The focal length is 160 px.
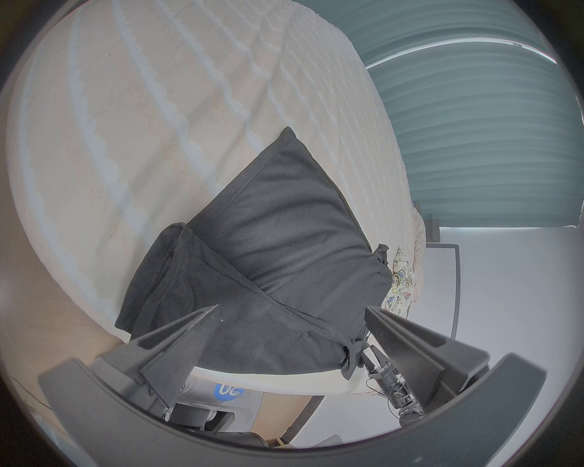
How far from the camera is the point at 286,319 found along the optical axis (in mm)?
190

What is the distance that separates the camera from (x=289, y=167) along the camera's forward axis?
7.95 inches

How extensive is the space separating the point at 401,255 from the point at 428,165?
3.954ft

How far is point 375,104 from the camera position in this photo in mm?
608

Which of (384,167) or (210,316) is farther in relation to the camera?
(384,167)

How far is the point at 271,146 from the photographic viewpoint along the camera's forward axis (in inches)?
7.25

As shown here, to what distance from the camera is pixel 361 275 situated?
1.177 feet

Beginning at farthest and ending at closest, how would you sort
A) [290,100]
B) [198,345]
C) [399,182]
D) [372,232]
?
[399,182], [372,232], [290,100], [198,345]

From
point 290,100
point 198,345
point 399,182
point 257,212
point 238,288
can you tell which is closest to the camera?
point 198,345

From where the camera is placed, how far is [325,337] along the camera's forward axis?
254 mm

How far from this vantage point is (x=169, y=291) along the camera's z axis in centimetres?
10.6

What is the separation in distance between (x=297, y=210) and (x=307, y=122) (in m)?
0.17

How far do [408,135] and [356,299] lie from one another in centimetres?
155.7

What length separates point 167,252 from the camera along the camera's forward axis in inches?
4.27

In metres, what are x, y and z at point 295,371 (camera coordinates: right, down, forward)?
(0.007, 0.227, 0.209)

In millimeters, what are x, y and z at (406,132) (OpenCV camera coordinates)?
(1037, -908, 1064)

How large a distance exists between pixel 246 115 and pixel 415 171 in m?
1.78

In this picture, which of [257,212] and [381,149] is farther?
[381,149]

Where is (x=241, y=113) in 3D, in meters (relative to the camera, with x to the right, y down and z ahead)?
(-0.060, -0.146, 0.158)

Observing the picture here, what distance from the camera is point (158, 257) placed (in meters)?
0.10

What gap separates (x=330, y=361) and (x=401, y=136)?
1707 millimetres

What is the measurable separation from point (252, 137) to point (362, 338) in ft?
1.80

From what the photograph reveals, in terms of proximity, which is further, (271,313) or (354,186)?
(354,186)
